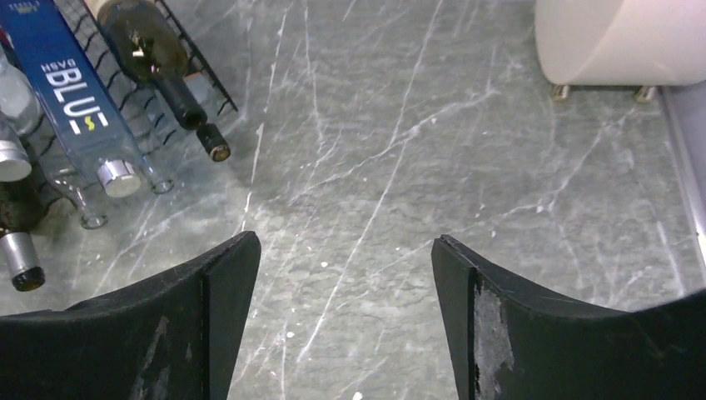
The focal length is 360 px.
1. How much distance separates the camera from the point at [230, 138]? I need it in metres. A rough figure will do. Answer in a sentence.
In camera coordinates, the point at [230, 138] has a depth of 0.54 meters.
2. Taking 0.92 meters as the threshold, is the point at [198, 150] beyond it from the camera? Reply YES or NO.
NO
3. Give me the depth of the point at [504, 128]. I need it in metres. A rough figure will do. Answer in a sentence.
The depth of the point at [504, 128] is 0.53 meters.
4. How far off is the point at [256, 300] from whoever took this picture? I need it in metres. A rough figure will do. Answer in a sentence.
The depth of the point at [256, 300] is 0.46 meters.
